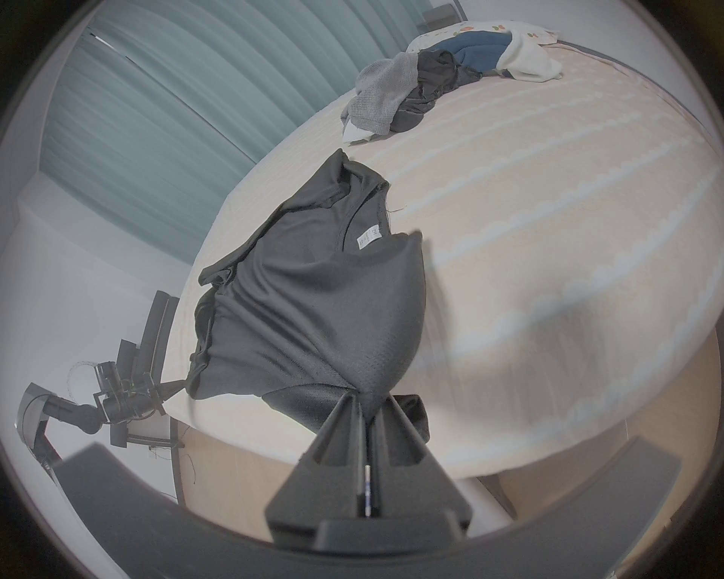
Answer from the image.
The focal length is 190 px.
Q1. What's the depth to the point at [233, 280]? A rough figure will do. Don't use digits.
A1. Fourteen inches

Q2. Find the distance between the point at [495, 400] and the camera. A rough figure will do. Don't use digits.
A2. Four inches

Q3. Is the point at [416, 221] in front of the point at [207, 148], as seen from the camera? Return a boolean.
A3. True

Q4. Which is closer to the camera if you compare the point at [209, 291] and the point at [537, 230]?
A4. The point at [537, 230]

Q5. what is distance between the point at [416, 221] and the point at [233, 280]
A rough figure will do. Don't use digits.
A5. Fourteen inches

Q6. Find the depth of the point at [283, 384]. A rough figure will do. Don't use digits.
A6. Seven inches

